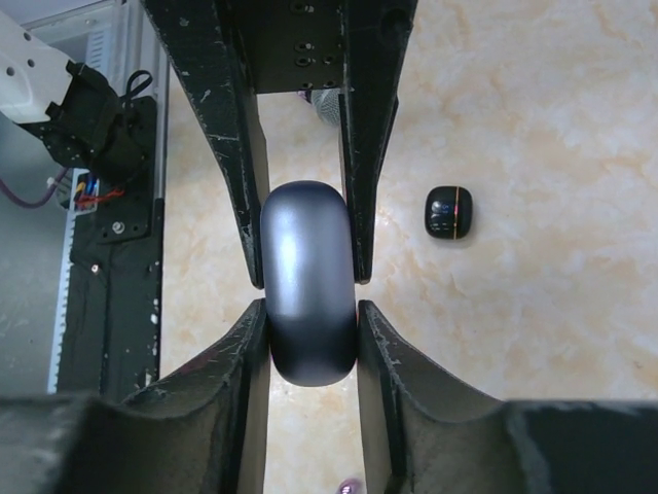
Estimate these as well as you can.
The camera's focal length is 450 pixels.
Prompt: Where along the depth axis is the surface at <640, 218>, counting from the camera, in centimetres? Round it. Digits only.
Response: 40

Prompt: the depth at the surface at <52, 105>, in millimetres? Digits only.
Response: 408

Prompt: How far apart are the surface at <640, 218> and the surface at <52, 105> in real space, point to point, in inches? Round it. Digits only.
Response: 22

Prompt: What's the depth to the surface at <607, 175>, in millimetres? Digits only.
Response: 419

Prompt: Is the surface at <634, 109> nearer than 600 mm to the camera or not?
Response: yes

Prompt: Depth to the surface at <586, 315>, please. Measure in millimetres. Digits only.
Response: 383

